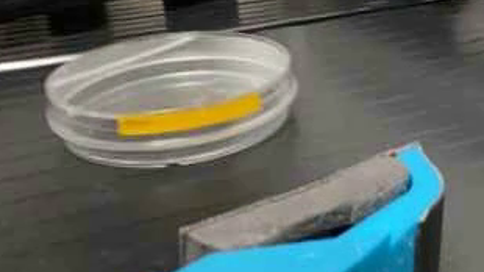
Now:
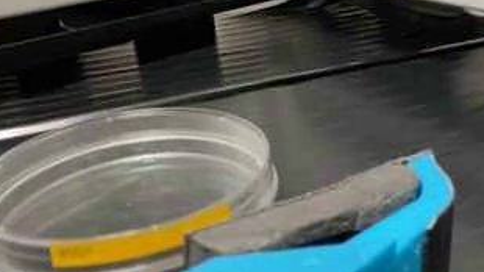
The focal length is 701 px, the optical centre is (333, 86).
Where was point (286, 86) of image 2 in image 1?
[300, 26]
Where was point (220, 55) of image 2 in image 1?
[239, 3]
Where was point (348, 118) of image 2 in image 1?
[355, 48]
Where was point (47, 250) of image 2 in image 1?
[115, 122]
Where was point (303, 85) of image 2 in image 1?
[315, 25]
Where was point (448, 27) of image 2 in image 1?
out of view
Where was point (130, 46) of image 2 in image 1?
out of view
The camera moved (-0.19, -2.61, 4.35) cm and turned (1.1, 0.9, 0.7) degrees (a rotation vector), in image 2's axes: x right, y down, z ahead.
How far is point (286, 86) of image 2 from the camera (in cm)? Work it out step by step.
In image 1: (300, 26)
Lens distortion: small
Corrected for the turn = (300, 26) rotated by (-1.1, -0.9, -0.7) degrees = (288, 40)
Shift in y = 40 - 86 = -46 px
Pixels from centre = 40 - 86 = -46 px
Depth = (focal length × move down - pixels from centre × move ahead) / shift = (701 × (-2.61) - (-46) × 4.35) / (-46) = (-1829.61 - (-200.1)) / (-46) = -1629.51 / (-46) = 35.4 cm
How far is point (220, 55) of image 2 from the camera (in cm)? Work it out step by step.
In image 1: (239, 3)
Lens distortion: small
Corrected for the turn = (239, 3) rotated by (-1.1, -0.9, -0.7) degrees = (227, 18)
Shift in y = 18 - 55 = -37 px
Pixels from centre = 18 - 86 = -68 px
Depth = (focal length × move down - pixels from centre × move ahead) / shift = (701 × (-2.61) - (-68) × 4.35) / (-37) = (-1829.61 - (-295.8)) / (-37) = -1533.81 / (-37) = 41.5 cm
